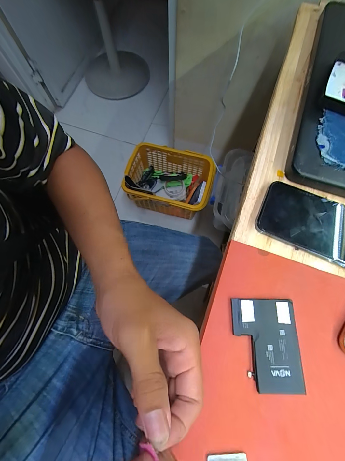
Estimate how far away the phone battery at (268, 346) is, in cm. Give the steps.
Edge pixels: (259, 299), (274, 394)
Real span ≈ 10.1 cm
Apparent span = √((274 − 259)² + (394 − 299)²) = 96 px
Focal length ≈ 210 px
Distance = focal length × real span / apparent span = 210 × 10.1 / 96 = 22.1 cm
